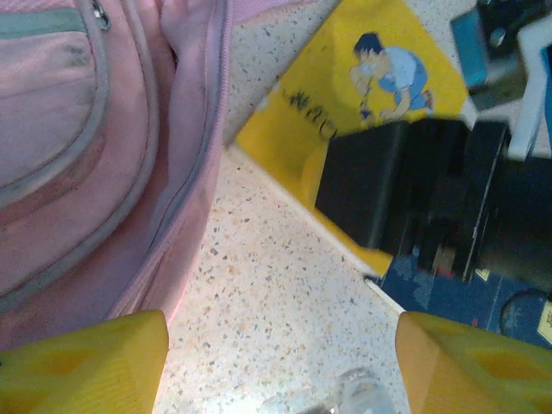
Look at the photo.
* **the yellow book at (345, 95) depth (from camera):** 242 millimeters.
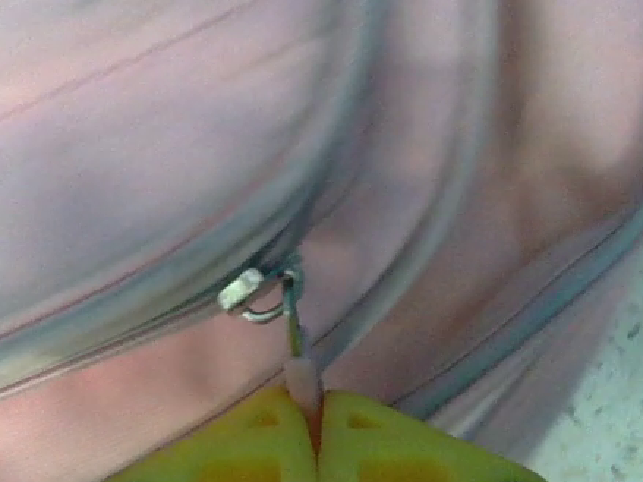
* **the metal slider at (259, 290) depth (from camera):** 161 millimeters.
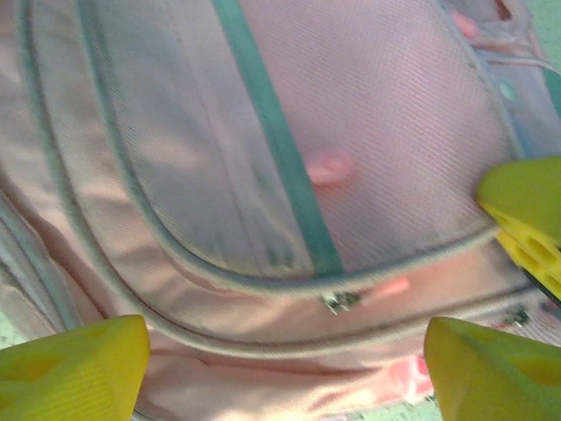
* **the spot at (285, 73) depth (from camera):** 138 millimeters.
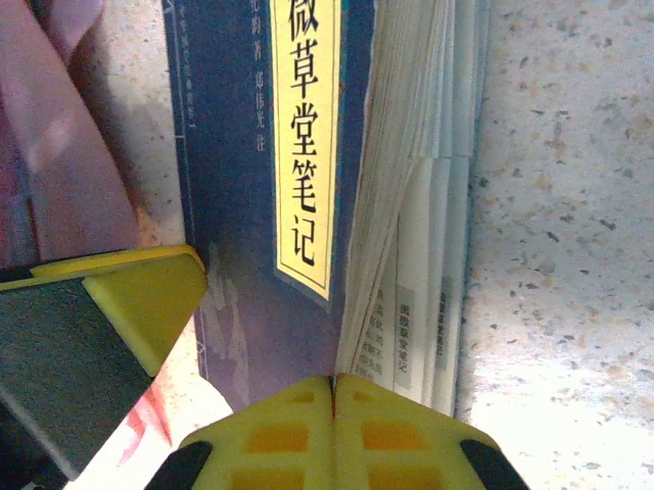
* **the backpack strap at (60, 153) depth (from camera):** 187 millimeters.
